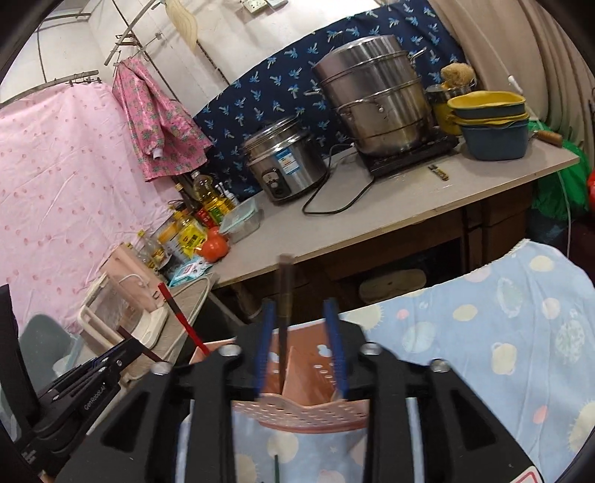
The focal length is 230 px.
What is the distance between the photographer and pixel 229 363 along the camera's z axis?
7.0 cm

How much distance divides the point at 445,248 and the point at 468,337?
2.452 ft

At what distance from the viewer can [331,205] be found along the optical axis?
2.004 ft

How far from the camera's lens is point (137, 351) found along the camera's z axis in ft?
0.518

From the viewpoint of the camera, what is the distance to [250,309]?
31.85 inches

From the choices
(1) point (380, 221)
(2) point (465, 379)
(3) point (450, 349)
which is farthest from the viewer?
(1) point (380, 221)

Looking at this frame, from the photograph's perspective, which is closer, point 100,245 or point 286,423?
point 286,423

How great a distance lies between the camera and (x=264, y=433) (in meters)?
0.249

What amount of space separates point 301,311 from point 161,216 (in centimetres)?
75.4

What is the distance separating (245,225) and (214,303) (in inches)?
10.47

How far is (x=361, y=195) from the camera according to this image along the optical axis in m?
0.564

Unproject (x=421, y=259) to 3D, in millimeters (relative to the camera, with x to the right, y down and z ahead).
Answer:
(528, 41, 897)

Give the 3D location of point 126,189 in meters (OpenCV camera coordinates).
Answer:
(-0.753, -0.263, 0.772)

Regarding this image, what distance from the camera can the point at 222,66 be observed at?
788 mm

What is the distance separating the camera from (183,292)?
0.624 metres

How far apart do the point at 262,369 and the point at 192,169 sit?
1097mm

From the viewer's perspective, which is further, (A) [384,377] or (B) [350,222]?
(B) [350,222]
